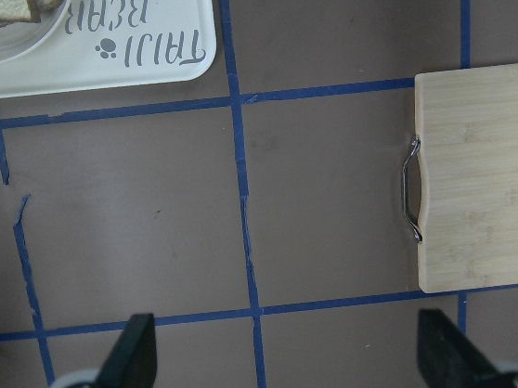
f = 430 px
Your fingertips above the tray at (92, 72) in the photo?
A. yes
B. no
B
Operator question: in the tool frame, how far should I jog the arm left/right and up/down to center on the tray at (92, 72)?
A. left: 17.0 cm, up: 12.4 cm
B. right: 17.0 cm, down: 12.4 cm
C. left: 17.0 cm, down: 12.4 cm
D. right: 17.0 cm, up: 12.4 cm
A
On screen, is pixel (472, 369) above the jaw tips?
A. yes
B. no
B
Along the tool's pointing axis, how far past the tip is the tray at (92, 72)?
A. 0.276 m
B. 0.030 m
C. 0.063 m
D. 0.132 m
A
